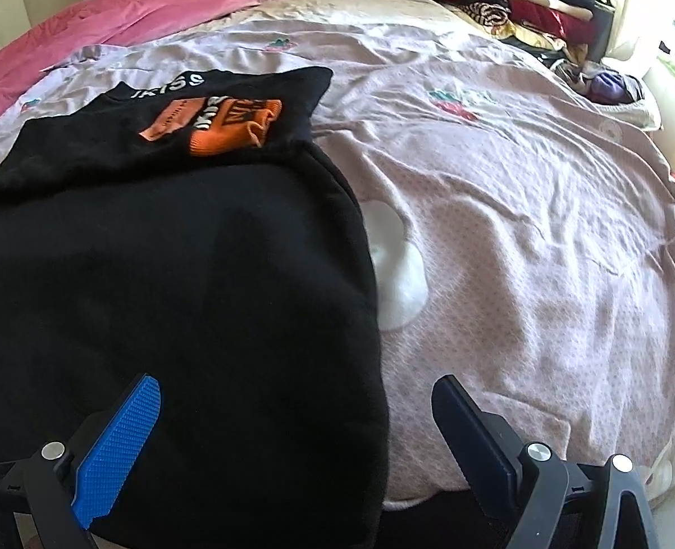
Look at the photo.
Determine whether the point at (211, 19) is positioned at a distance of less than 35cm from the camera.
no

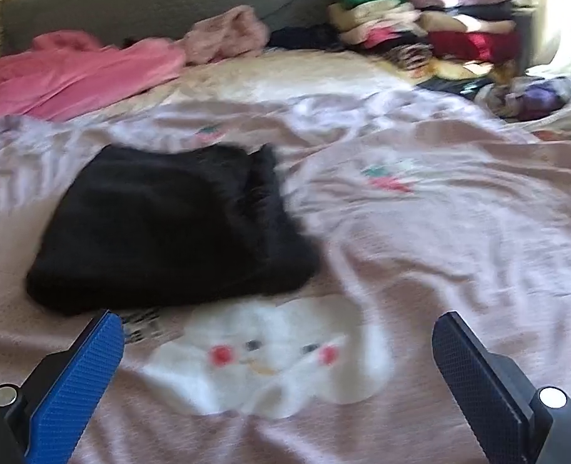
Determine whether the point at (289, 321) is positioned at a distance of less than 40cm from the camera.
yes

